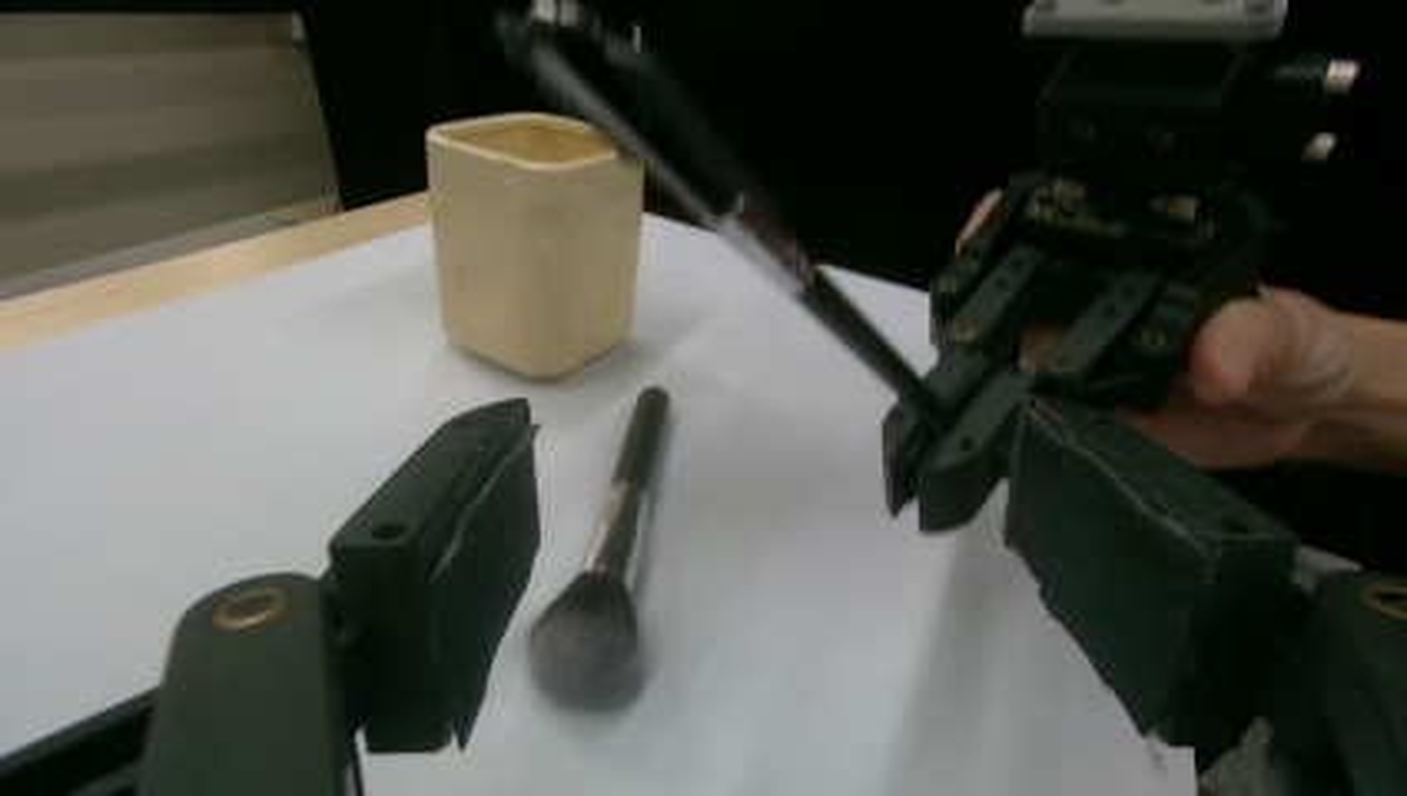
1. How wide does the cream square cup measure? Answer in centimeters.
roughly 9.6 centimetres
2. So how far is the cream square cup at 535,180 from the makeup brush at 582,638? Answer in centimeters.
roughly 18.8 centimetres
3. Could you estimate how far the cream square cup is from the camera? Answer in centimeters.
roughly 29.9 centimetres
